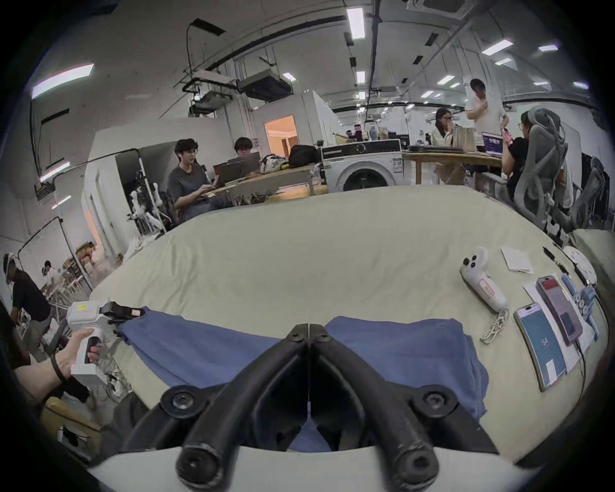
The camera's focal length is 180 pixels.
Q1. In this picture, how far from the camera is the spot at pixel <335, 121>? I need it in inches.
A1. 270.0

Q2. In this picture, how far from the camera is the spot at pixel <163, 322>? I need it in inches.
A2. 11.8

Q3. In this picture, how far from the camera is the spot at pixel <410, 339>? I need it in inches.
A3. 7.6

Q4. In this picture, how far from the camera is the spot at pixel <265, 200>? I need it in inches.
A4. 77.8

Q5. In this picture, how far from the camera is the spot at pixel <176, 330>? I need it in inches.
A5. 11.0

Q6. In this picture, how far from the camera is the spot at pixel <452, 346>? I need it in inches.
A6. 6.3

